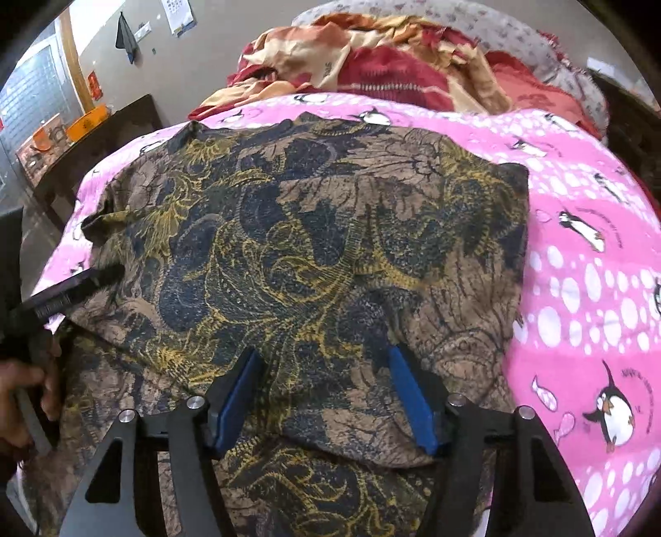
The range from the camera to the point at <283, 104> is 28.6 centimetres.
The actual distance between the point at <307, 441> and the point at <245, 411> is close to 3.0 centimetres.
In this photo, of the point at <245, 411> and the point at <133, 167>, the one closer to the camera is the point at <245, 411>.
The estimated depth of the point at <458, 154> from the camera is 14.2 centimetres.
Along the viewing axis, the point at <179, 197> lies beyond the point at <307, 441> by 8.9 centimetres.
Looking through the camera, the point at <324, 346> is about 11.0 centimetres away.
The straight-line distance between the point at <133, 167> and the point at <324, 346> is 31.7 centimetres.
